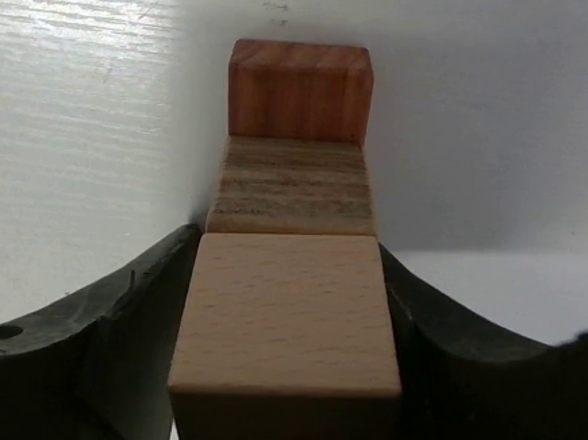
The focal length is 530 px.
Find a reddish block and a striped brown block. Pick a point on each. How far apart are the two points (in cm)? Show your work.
Reddish block: at (299, 91), depth ≈ 10.8 cm
Striped brown block: at (292, 185), depth ≈ 10.0 cm
Offset in the image plane ≈ 1.9 cm
Depth offset = 10.8 − 10.0 = 0.8 cm
Distance = √(offset in the image plane² + depth offset²) = √(1.9² + 0.8²) = 2.1 cm
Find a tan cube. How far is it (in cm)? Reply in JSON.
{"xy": [285, 312], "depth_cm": 7.6}
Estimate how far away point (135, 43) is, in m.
0.12
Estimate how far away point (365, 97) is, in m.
0.11
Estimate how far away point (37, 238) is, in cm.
15.2
